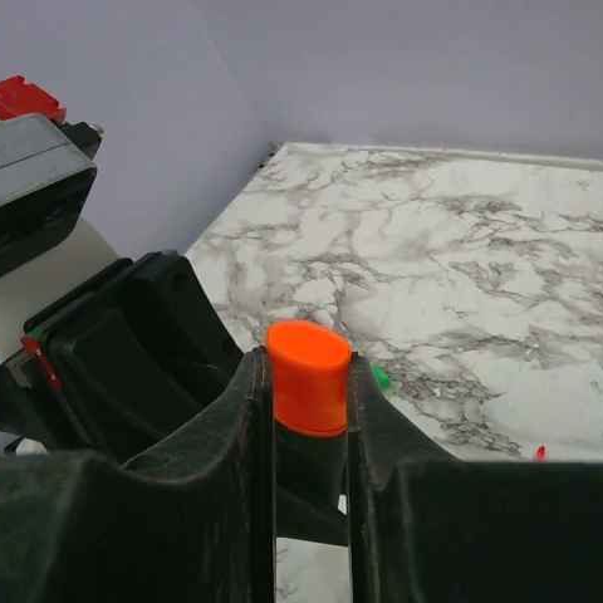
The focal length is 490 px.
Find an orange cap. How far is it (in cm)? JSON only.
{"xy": [309, 354], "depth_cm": 13.4}
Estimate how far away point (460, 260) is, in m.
0.527
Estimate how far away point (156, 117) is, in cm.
71.4
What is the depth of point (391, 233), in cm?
59.4
